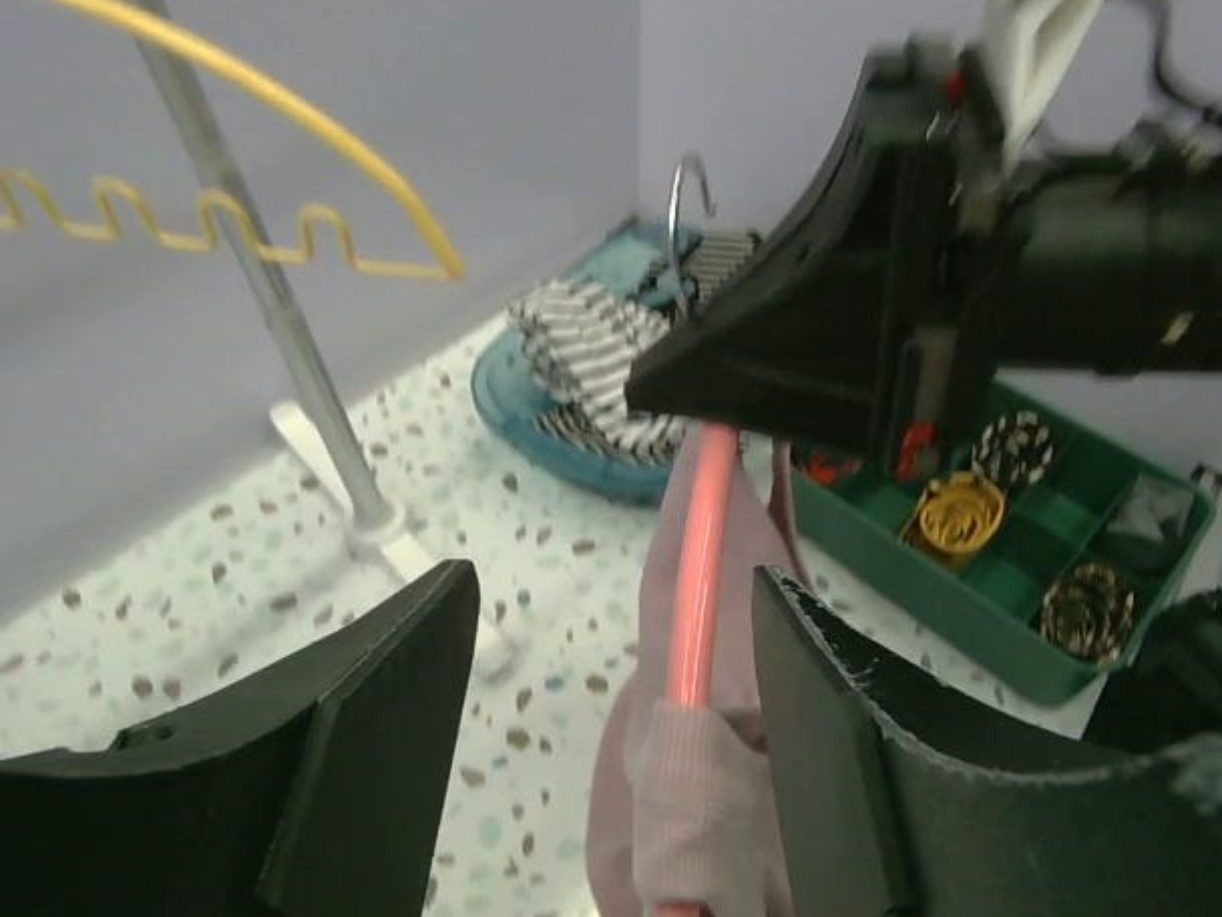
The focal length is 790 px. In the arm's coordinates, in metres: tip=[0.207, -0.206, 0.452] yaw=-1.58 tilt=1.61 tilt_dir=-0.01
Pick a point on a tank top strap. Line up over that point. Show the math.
Tank top strap: at (708, 811)
Where the gripper would land: below the image
Error right in the image ≈ 0.021 m
Error up in the image ≈ -0.020 m, after correcting for the viewing angle (in raw pixels, the point is above the landing spot)
Image right, in the arm's axes = (cos(yaw), sin(yaw)) = (cos(-1.58), sin(-1.58)) = (-0.009, -1.000)
Image up, in the arm's axes = (-sin(yaw), cos(yaw)) = (1.000, -0.009)
Move = error right · image right + error up · image up = 0.021 · (-0.009, -1.000) + (-0.020) · (1.000, -0.009) = (-0.020, -0.021) m
Goal = tip + move = (0.207, -0.206) + (-0.020, -0.021) = (0.187, -0.227) m
Length of the move = √((-0.020)² + (-0.021)²) = 0.029 m
Lined up to begin with (within 0.02 m)? 0.029 ≥ 0.02, so no
